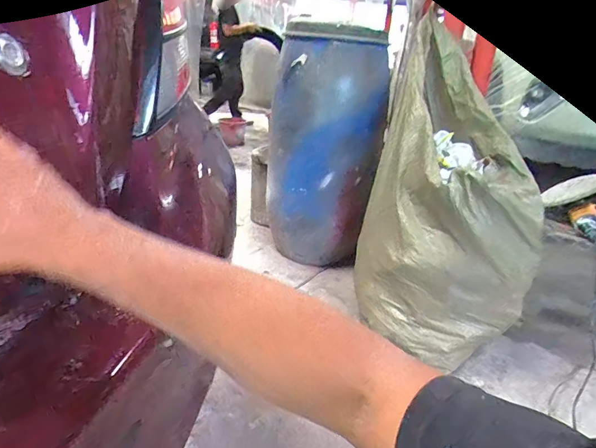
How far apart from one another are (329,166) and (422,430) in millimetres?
1266

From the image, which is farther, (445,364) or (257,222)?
(257,222)

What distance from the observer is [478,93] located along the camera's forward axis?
1212mm

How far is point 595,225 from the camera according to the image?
163.5cm

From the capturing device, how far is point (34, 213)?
0.861 ft

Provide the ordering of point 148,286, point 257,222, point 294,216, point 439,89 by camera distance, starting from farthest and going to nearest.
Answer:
point 257,222, point 294,216, point 439,89, point 148,286

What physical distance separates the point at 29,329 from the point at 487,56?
1346 mm

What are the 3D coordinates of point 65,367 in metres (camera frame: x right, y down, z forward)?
(-0.179, 0.110, 0.313)

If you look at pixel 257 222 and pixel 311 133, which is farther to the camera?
pixel 257 222

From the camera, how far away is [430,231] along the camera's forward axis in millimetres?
1192

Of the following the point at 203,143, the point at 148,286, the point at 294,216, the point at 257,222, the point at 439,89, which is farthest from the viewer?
the point at 257,222

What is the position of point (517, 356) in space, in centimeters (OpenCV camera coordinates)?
(75.7, 45.5, 138.4)

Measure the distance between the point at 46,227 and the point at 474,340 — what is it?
1.235 m

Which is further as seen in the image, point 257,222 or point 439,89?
point 257,222

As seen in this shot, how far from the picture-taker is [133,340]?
1.141 ft

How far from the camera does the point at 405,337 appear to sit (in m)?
1.251

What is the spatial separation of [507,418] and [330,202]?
51.64 inches

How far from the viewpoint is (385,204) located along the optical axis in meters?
1.227

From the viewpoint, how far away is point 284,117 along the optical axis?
4.743 ft

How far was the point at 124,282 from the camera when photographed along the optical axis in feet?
0.909

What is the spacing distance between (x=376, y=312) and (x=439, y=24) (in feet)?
3.041

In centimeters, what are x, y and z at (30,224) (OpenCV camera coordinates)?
(-17.2, 0.0, 26.1)

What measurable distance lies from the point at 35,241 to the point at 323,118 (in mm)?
1233
